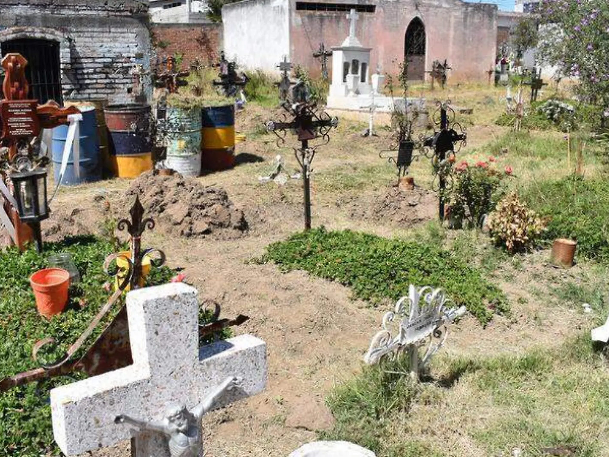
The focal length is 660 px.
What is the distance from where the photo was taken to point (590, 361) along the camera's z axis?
182 inches

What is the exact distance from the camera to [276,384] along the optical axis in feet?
14.0

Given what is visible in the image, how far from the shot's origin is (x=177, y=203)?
313 inches

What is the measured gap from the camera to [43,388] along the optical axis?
3.62m

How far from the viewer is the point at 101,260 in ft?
18.0

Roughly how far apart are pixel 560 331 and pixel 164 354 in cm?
394

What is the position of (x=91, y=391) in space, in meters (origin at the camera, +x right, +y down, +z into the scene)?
(-0.69, 0.53, 2.10)

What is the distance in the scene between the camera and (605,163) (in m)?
9.41

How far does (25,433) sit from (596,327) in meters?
4.21

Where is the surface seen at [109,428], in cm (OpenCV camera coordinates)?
(-65, 67, 217)

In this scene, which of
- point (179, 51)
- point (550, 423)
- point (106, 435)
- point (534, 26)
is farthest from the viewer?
point (534, 26)

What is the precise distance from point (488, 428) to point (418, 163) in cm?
898

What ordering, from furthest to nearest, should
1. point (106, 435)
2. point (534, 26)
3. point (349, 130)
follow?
point (534, 26) > point (349, 130) > point (106, 435)

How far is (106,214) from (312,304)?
3.39 m

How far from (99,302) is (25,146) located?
212cm

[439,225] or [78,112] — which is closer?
[78,112]

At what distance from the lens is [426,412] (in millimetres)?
3933

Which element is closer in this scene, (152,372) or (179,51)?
(152,372)

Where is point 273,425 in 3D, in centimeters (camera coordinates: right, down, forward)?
(-18, 117, 388)

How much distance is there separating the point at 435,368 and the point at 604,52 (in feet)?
35.6

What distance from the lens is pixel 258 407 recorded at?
160 inches

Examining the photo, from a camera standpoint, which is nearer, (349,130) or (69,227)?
(69,227)

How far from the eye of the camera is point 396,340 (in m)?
3.97
